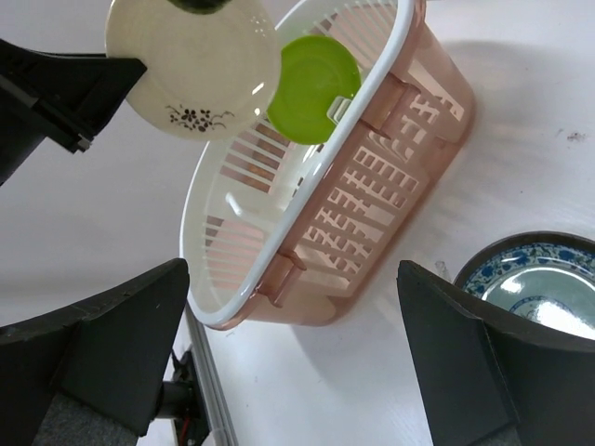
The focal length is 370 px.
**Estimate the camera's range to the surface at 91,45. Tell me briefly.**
The surface at 91,45 has a depth from the camera of 625 millimeters.

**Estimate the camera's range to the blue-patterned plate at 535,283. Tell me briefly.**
The blue-patterned plate at 535,283 has a depth from the camera of 298 millimeters.

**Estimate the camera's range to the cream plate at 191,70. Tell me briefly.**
The cream plate at 191,70 has a depth from the camera of 339 millimeters.

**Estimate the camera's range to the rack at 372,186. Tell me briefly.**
The rack at 372,186 has a depth from the camera of 357 millimeters.

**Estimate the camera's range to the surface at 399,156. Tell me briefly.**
The surface at 399,156 has a depth from the camera of 354 millimeters.

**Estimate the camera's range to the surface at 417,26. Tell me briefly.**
The surface at 417,26 has a depth from the camera of 287 millimeters.

